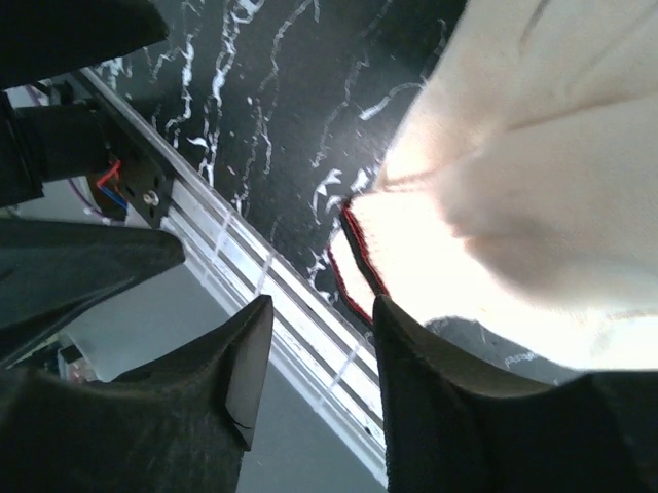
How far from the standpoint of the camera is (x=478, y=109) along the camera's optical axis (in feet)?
0.553

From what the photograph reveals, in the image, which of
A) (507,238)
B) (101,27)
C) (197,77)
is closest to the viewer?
(101,27)

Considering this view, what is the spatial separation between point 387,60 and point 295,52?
58 mm

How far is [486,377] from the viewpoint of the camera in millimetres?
73

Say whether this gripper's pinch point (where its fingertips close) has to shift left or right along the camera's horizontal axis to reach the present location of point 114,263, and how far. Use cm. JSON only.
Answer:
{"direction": "left", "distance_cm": 4.7}

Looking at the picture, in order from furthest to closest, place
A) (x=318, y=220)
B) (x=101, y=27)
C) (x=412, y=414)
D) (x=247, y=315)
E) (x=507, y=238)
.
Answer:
(x=318, y=220)
(x=507, y=238)
(x=101, y=27)
(x=247, y=315)
(x=412, y=414)

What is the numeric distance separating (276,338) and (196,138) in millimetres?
167

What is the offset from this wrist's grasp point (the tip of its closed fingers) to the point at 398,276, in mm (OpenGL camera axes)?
(36, 7, -48)

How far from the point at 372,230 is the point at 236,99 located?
0.457 ft

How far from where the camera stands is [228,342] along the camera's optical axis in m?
0.094

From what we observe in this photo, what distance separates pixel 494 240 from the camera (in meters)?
0.169

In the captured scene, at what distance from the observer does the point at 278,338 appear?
323 mm

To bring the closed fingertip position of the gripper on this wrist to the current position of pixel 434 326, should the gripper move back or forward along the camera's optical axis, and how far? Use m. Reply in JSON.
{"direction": "forward", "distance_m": 0.078}

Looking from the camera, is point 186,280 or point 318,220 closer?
point 318,220

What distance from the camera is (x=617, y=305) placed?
15.7 centimetres

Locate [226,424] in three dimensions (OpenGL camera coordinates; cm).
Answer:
(-2.1, -3.6, -8.3)

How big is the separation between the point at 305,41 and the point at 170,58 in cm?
12.9

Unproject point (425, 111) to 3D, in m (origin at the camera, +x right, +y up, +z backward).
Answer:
(0.043, 0.063, -0.181)

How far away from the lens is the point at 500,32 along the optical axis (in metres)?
0.156

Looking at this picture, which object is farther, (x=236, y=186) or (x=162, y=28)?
(x=236, y=186)

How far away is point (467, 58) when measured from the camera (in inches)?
6.49

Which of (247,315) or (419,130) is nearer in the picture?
(247,315)

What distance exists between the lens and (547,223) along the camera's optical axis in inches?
6.23

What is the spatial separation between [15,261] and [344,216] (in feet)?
0.450

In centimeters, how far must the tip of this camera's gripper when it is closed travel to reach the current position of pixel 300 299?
14.4

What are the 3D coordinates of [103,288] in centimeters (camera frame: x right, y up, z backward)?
(-5.6, -0.9, -9.9)
